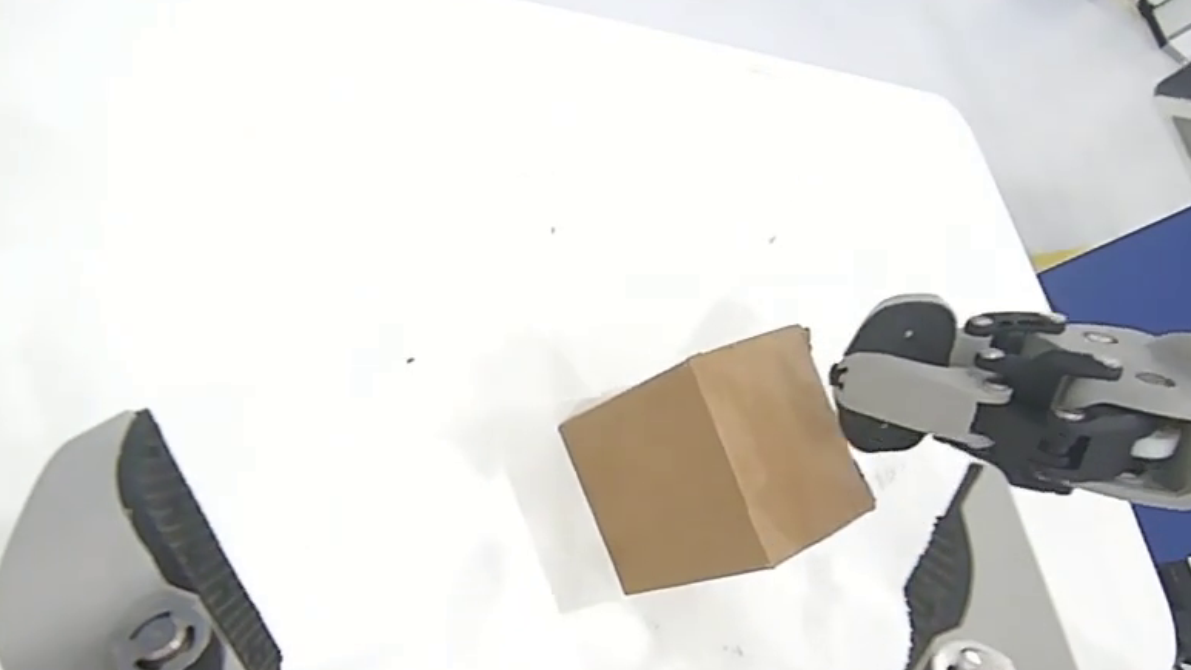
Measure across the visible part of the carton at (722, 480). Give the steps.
Real size ~ 7.9 cm
Edges: (677, 365), (757, 570)
Apparent size = sqrt((757 - 677)**2 + (570 - 365)**2) = 220 px
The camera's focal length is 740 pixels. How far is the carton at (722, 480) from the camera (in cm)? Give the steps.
Depth = focal length * real size / apparent size = 740 * 7.9 / 220 = 26.6 cm
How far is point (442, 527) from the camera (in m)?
0.279
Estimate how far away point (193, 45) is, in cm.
27.1
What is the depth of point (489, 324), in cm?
31.7
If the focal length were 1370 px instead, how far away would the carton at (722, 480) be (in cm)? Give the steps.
Depth = focal length * real size / apparent size = 1370 * 7.9 / 220 = 49.2 cm
